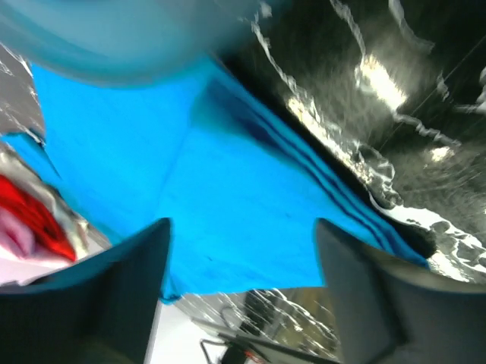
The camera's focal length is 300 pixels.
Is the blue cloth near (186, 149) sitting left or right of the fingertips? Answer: left
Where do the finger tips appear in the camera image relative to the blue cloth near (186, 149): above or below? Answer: below
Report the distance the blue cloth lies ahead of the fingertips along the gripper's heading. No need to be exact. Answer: approximately 79 millimeters
